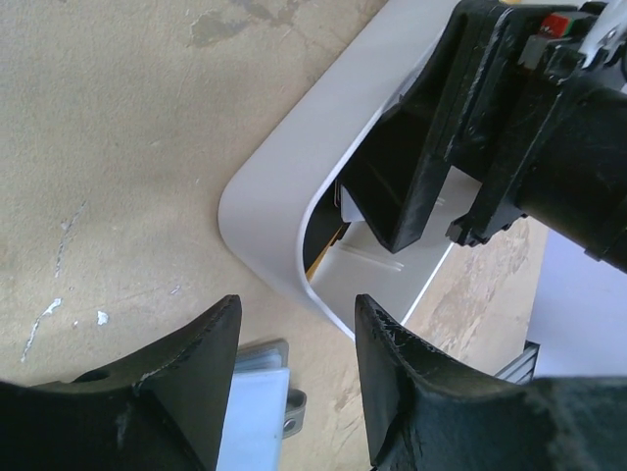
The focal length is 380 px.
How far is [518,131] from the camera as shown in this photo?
13.7cm

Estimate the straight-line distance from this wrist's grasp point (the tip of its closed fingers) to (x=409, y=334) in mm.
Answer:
57

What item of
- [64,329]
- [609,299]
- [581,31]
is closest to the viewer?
[581,31]

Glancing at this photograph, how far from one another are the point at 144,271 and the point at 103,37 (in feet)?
0.35

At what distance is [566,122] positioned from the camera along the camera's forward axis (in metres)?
0.14

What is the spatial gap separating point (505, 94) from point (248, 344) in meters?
0.20

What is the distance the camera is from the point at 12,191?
150 millimetres

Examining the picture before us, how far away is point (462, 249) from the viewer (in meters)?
0.42

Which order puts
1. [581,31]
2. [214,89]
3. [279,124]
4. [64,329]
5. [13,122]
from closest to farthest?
1. [581,31]
2. [13,122]
3. [64,329]
4. [214,89]
5. [279,124]

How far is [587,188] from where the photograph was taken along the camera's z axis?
0.442 ft

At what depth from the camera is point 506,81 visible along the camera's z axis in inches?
5.26

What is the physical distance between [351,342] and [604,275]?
47.3 centimetres

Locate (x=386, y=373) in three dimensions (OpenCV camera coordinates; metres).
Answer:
(0.015, 0.030, 0.084)

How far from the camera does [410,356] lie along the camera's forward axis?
0.278 feet

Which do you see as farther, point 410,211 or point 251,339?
point 251,339

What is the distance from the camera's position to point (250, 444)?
23.5 centimetres

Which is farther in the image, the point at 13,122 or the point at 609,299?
the point at 609,299

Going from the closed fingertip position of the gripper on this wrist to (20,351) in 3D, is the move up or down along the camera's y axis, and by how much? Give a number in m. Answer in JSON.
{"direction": "down", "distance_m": 0.024}

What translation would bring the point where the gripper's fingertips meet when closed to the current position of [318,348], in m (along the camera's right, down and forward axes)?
(0.009, 0.060, 0.146)

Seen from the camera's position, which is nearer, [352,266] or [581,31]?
[581,31]

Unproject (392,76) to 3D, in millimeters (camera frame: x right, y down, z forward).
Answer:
(37, -81, 189)

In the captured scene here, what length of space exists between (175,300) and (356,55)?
6.96 inches

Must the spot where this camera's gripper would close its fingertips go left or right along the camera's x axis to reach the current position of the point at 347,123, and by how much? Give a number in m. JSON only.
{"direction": "right", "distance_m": 0.022}

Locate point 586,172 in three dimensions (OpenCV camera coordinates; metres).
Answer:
(0.095, -0.024, 0.134)

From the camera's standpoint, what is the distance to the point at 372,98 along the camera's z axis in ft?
0.60

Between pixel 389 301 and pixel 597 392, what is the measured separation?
0.20 meters
